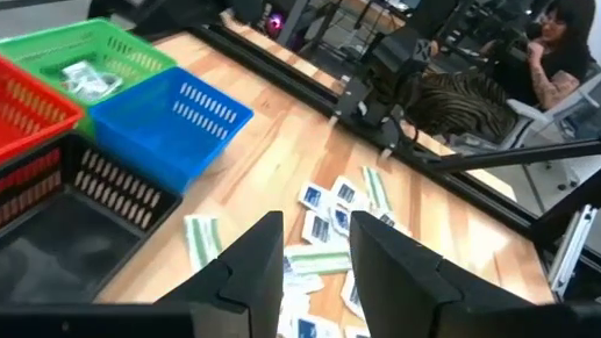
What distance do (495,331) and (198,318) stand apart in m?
0.04

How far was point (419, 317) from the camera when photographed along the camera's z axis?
2.60 inches

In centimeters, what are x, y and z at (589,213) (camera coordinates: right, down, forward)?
(45.9, 7.0, 61.3)

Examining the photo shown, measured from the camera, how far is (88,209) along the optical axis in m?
0.31

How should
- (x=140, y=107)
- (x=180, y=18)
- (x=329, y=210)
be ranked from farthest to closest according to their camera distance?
(x=329, y=210) > (x=140, y=107) > (x=180, y=18)

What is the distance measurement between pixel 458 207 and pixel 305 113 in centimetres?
30.2

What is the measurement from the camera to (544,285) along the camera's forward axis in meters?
0.59

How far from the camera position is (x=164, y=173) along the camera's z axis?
0.33 metres

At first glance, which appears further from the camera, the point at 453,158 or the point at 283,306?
the point at 453,158

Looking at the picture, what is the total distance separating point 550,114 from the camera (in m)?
2.39

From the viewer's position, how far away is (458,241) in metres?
0.56

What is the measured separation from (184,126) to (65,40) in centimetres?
15.8

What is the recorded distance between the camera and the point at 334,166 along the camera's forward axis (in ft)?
1.81

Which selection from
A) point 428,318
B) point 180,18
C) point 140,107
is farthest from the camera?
point 140,107

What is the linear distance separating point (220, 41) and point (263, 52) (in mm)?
83

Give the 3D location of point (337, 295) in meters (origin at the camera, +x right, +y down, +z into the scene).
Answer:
(0.037, 0.126, 0.377)

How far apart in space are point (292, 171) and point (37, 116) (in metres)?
0.29

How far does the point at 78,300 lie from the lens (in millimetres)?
260

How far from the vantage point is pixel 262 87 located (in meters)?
0.63

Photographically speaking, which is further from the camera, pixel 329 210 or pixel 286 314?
pixel 329 210

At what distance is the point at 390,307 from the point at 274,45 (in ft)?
2.58

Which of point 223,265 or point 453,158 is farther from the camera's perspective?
point 453,158

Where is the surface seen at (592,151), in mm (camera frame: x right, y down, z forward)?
(434, -26, 574)
